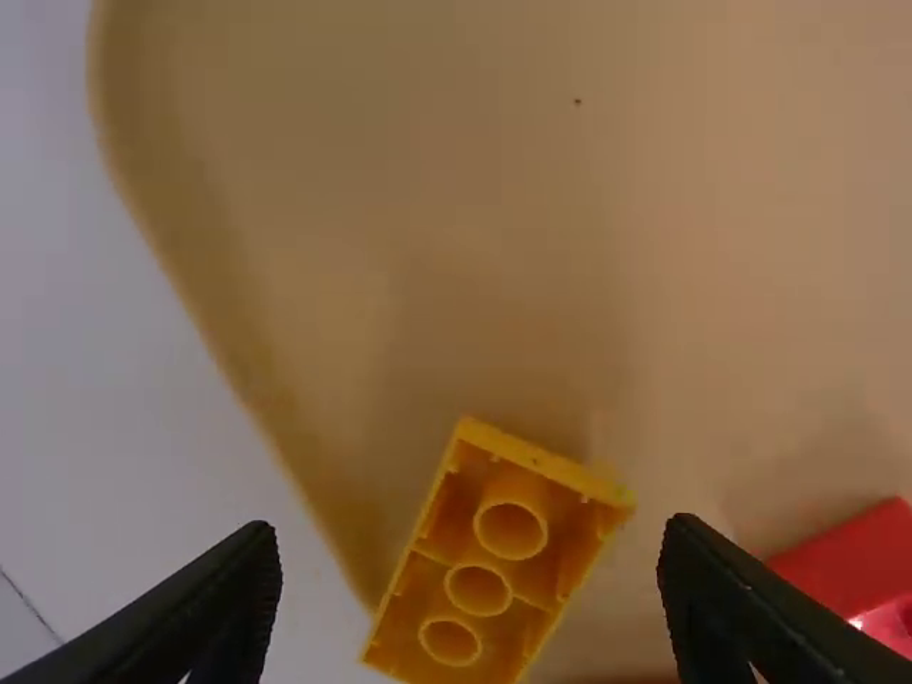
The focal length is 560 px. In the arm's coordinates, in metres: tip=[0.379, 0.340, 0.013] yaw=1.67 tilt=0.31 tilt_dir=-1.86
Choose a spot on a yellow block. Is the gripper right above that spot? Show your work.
Yellow block: at (479, 563)
Going straight down, the gripper lands at: (480, 526)
Error right in the image ≈ 0.000 m
Error up in the image ≈ -0.008 m
Image right, in the arm's axes = (cos(yaw), sin(yaw)) = (cos(1.67), sin(1.67)) = (-0.099, 0.995)
Image up, in the arm's axes = (-sin(yaw), cos(yaw)) = (-0.995, -0.099)
Move = error right · image right + error up · image up = 0.000 · (-0.099, 0.995) + (-0.008) · (-0.995, -0.099) = (0.008, 0.001) m
New position = tip + move = (0.379, 0.340) + (0.008, 0.001) = (0.387, 0.341) m
Length of the move = √(0.008² + 0.001²) = 0.008 m
Lined up (within 0.02 m)? 0.008 < 0.02, so yes
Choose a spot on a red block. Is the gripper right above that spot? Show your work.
Red block: at (861, 570)
Going straight down, the gripper lands at: (480, 526)
Error right in the image ≈ 0.067 m
Error up in the image ≈ -0.009 m
Image right, in the arm's axes = (cos(yaw), sin(yaw)) = (cos(1.67), sin(1.67)) = (-0.099, 0.995)
Image up, in the arm's axes = (-sin(yaw), cos(yaw)) = (-0.995, -0.099)
Move = error right · image right + error up · image up = 0.067 · (-0.099, 0.995) + (-0.009) · (-0.995, -0.099) = (0.002, 0.068) m
New position = tip + move = (0.379, 0.340) + (0.002, 0.068) = (0.381, 0.408) m
Length of the move = √(0.002² + 0.068²) = 0.068 m
Lined up (within 0.02 m)? 0.068 ≥ 0.02, so no
